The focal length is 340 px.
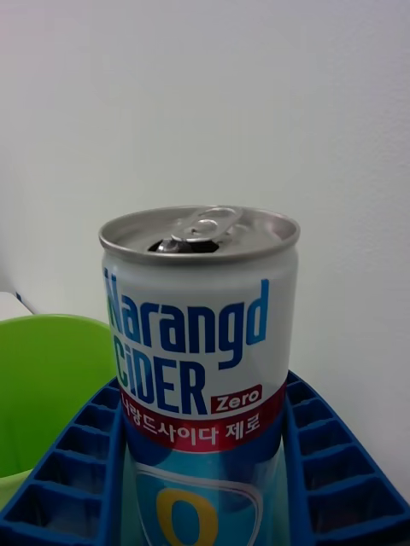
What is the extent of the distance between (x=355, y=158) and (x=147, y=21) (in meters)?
0.240

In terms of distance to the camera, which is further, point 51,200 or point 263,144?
point 51,200

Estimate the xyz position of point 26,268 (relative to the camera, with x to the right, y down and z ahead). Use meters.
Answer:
(-0.366, -0.015, 0.700)

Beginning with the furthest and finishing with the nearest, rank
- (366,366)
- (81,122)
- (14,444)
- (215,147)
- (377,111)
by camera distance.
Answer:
(81,122), (14,444), (215,147), (366,366), (377,111)

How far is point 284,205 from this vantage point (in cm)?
26.7

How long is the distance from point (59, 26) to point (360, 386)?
510mm

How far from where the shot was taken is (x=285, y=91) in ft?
0.798

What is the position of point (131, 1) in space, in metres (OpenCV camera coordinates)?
(-0.068, -0.264, 0.319)

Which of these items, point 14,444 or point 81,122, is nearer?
point 14,444

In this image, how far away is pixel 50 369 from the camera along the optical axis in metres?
0.338

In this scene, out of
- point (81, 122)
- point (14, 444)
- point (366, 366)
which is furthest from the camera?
point (81, 122)

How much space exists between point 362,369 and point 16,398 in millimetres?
322

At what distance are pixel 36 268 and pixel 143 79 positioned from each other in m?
0.460

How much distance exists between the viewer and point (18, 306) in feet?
2.396

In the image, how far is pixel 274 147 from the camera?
0.854 feet

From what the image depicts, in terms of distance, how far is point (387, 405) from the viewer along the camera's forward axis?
0.250 metres

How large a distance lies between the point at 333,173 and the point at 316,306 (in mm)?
103

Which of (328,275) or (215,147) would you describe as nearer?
(328,275)

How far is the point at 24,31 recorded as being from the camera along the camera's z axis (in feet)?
1.503

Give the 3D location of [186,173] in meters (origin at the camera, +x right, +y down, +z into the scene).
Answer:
(-0.015, -0.100, 0.328)

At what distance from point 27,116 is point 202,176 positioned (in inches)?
14.83

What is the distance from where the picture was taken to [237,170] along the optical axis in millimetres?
289

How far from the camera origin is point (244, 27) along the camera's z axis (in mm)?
252
